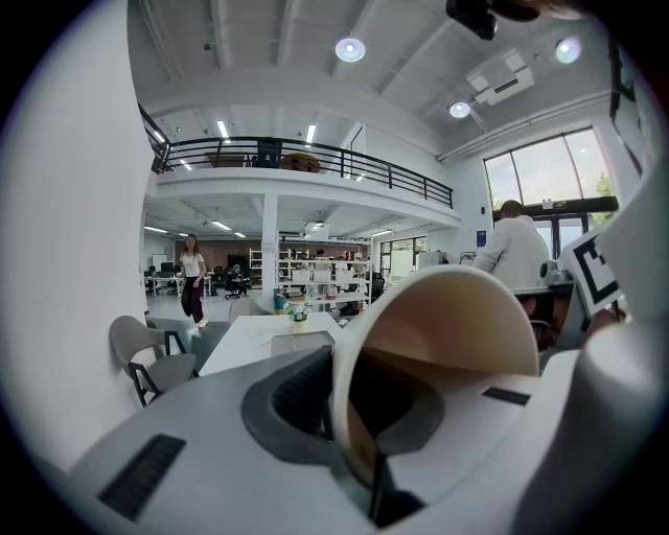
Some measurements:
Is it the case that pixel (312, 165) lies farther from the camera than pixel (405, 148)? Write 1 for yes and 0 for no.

0

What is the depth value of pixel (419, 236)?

Looks like 5.78 m.

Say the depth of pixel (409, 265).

The depth is 6.22 m.

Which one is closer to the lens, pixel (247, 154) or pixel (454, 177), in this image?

Pixel (247, 154) is closer to the camera.

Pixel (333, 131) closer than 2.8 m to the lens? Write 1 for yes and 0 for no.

0

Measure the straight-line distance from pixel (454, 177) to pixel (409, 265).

Somewhere around 3.76 m.

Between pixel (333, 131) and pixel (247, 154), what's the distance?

Looks like 3.65 m.

